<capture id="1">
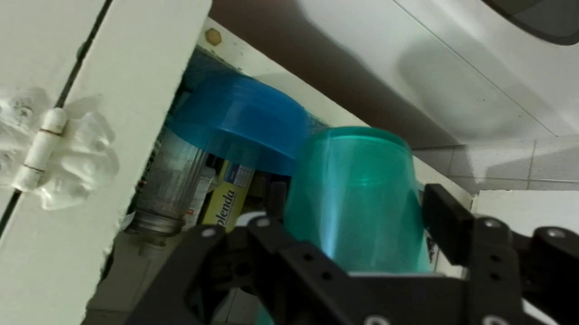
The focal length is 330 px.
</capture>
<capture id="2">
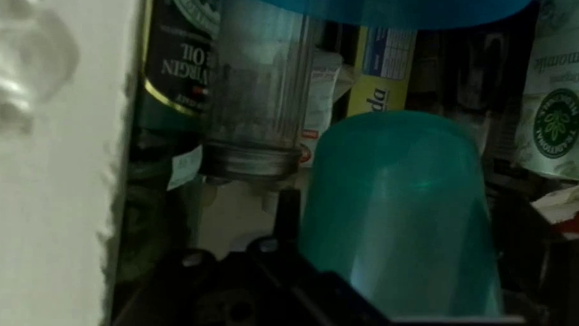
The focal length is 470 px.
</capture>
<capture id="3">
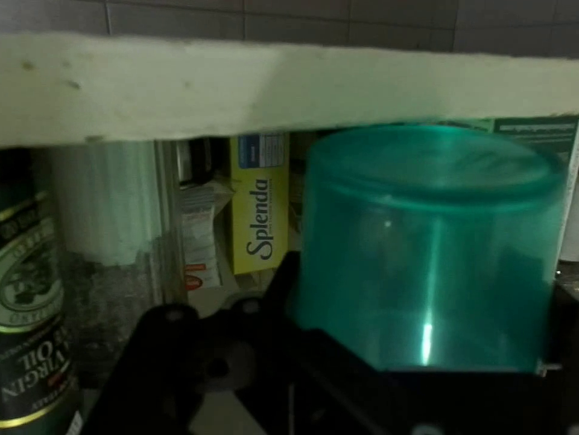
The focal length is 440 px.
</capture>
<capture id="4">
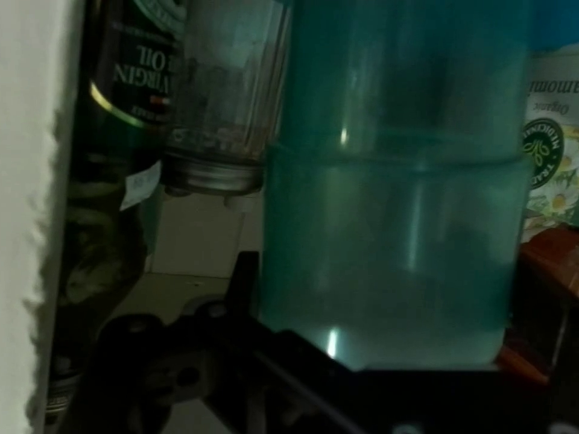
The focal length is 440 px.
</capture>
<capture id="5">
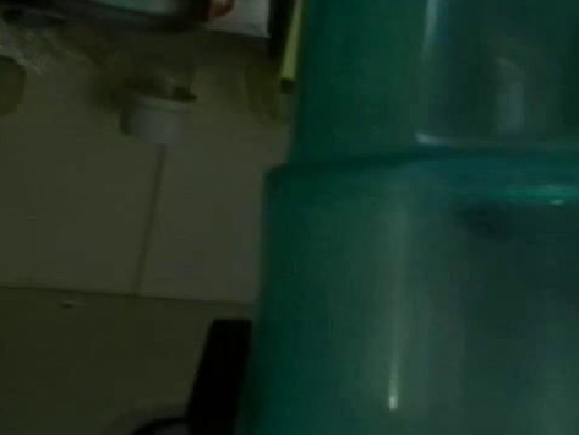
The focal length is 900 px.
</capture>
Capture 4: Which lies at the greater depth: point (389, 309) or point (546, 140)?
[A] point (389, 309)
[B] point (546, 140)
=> [B]
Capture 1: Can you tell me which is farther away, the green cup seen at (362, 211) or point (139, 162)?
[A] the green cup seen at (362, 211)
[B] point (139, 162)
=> [B]
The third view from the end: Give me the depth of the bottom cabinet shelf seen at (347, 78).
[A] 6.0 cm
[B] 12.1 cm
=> [B]
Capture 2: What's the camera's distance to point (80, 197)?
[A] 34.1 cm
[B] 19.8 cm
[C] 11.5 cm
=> [C]
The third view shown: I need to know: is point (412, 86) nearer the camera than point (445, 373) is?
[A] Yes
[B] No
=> [B]
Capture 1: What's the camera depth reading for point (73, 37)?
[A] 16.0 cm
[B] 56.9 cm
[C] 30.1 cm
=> [A]
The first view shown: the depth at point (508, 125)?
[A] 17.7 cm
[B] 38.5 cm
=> [B]
